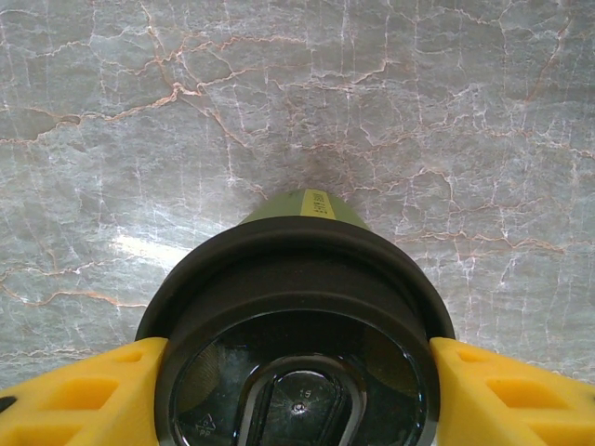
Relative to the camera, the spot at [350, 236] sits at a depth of 9 centimeters.
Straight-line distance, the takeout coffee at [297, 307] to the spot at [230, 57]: 15 centimeters.
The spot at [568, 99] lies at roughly 19 centimeters from the camera.
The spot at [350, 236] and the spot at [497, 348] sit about 20 centimeters from each other.
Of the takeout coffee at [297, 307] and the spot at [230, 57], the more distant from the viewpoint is the spot at [230, 57].
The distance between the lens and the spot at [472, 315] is 22 centimeters.
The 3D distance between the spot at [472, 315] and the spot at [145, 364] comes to 20 centimeters.
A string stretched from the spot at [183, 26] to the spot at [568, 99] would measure 20 centimeters.
